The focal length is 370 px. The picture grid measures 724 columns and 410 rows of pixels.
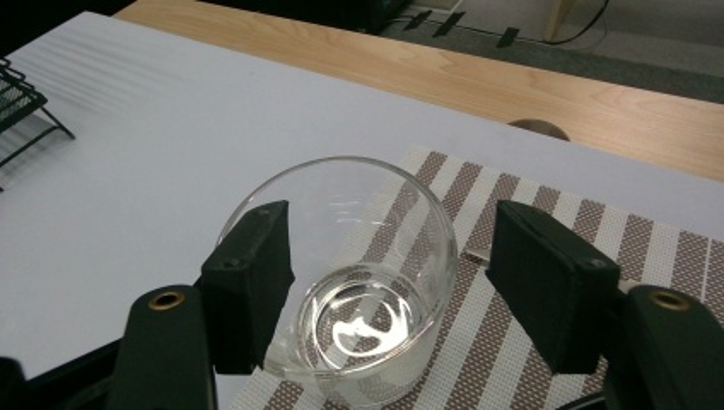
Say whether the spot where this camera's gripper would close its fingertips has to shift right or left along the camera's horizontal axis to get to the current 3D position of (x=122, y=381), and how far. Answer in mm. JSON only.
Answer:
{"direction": "left", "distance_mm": 42}

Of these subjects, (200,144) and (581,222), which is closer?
(581,222)

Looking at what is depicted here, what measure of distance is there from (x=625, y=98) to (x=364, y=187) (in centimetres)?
24.0

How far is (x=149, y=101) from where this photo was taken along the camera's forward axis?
0.321m

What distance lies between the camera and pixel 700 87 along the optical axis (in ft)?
3.416

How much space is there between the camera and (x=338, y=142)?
0.842 ft

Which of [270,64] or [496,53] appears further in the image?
[496,53]

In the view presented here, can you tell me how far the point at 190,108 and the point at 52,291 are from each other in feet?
0.535

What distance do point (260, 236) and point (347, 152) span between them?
0.174m

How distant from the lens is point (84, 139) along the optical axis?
0.995ft

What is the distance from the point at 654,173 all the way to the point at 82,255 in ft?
1.127

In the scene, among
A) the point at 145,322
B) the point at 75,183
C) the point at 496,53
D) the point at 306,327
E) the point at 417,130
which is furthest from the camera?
the point at 496,53

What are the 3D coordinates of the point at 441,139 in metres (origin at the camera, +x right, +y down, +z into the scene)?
(0.053, -0.043, 0.244)

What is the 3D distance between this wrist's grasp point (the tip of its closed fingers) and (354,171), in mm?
33

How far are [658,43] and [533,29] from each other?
0.373 m

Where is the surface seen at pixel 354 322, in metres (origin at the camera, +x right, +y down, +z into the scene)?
(-0.003, 0.056, 0.178)

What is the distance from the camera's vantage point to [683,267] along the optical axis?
0.172 metres

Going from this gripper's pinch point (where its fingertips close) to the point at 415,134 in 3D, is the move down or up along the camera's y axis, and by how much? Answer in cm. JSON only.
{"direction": "up", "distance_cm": 5.4}

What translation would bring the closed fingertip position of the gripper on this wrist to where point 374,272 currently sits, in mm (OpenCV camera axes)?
(-2, 26, 68)

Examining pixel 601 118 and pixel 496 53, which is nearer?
pixel 601 118

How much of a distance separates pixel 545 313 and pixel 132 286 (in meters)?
0.219

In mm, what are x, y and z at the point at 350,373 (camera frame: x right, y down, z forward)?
(-3, 45, 99)

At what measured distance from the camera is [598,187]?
0.205 m

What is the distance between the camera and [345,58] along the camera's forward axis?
1.155ft

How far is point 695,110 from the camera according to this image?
252 mm

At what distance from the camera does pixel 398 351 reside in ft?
0.310

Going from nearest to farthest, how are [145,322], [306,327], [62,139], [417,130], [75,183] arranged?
[145,322] → [306,327] → [417,130] → [75,183] → [62,139]
